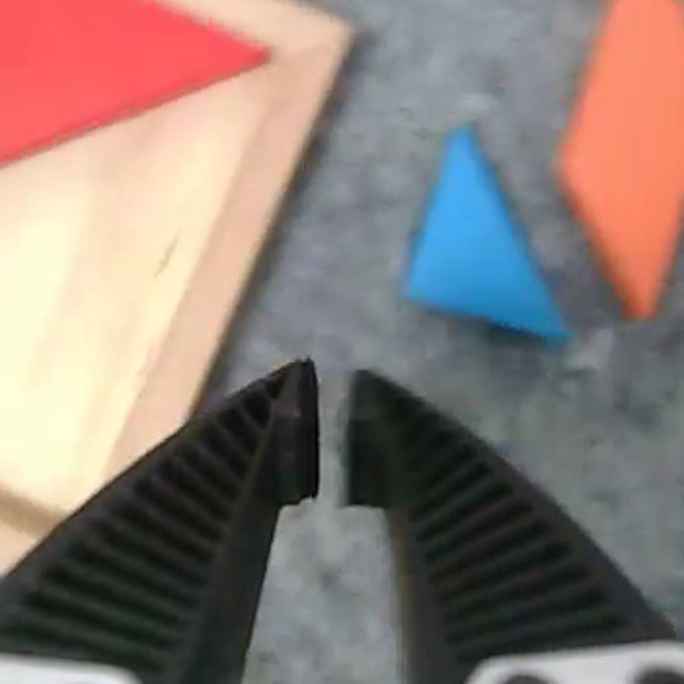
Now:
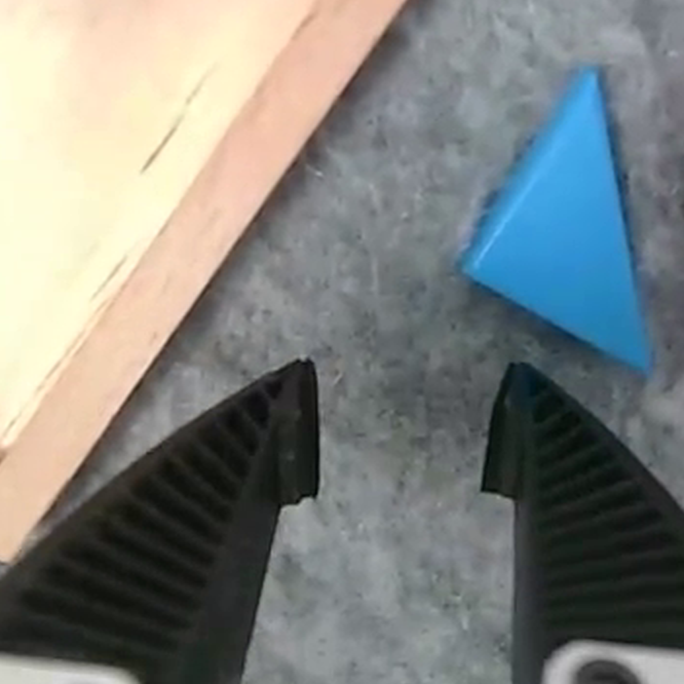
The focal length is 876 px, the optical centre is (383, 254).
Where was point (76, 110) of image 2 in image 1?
[104, 241]
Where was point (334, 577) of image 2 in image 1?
[371, 577]
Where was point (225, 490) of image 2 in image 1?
on the gripper
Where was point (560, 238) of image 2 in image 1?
[470, 252]
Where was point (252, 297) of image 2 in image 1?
[254, 357]
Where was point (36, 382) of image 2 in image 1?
[106, 457]
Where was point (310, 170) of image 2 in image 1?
[280, 250]
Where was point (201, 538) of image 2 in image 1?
on the gripper
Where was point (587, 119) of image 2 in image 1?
[465, 162]
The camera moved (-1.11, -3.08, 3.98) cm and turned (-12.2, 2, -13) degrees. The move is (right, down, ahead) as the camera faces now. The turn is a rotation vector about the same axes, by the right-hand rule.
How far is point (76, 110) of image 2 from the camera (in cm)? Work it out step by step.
Match in image 1: (104, 241)
Lens distortion: small
Without the rotation = (104, 241) rotated by (12.2, -2, 13) degrees = (92, -19)
Disparity in y = -19 - 110 = -129 px
Pixels from centre = -19 - 254 = -273 px
Depth = (focal length × move down - pixels from centre × move ahead) / disparity = (876 × (-3.08) - (-273) × 3.98) / (-129) = (-2698.08 - (-1086.54)) / (-129) = -1611.54 / (-129) = 12.5 cm
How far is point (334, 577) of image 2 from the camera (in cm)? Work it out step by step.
Match in image 1: (371, 577)
Lens distortion: small
Without the rotation = (371, 577) rotated by (12.2, -2, 13) degrees = (294, 366)
Disparity in y = 366 - 577 = -211 px
Pixels from centre = 366 - 254 = 112 px
Depth = (focal length × move down - pixels from centre × move ahead) / disparity = (876 × (-3.08) - 112 × 3.98) / (-211) = (-2698.08 - 445.76) / (-211) = -3143.84 / (-211) = 14.9 cm
